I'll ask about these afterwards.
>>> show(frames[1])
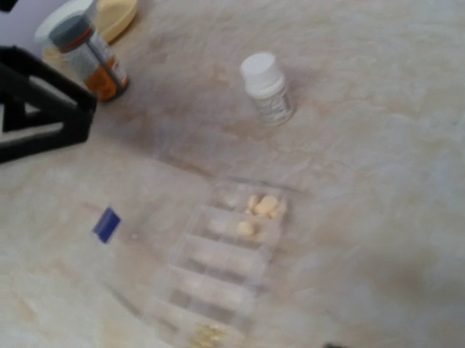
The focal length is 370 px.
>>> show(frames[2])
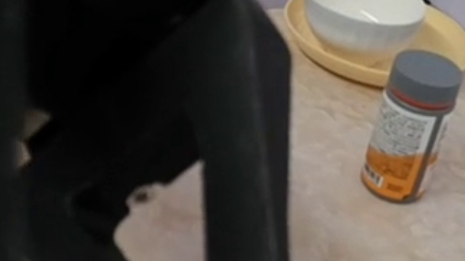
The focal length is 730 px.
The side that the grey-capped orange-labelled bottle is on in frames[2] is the right.
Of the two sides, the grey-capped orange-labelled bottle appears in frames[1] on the left.
